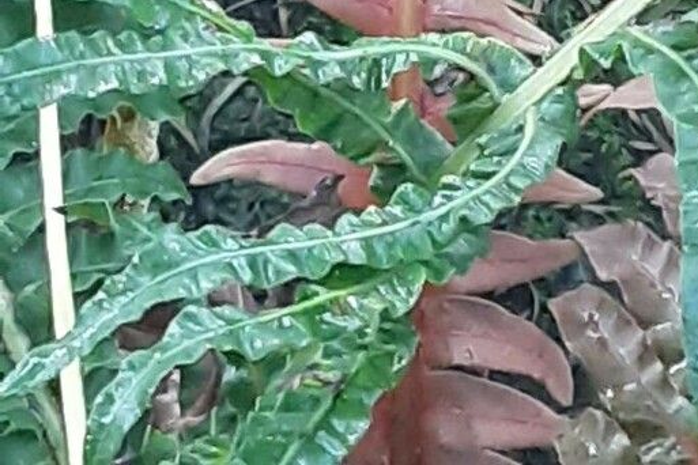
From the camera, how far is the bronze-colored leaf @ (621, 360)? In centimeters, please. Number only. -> 64.8
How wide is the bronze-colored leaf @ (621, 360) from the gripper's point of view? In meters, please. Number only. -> 0.020
